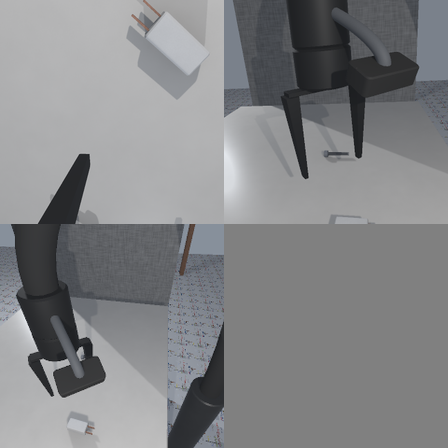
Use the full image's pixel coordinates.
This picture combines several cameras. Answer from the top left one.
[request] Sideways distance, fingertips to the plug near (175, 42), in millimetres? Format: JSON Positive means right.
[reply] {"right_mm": 13}
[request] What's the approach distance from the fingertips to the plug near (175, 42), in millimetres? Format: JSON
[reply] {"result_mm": 51}
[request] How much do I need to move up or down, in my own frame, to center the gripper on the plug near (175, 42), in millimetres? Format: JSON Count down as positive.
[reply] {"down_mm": -66}
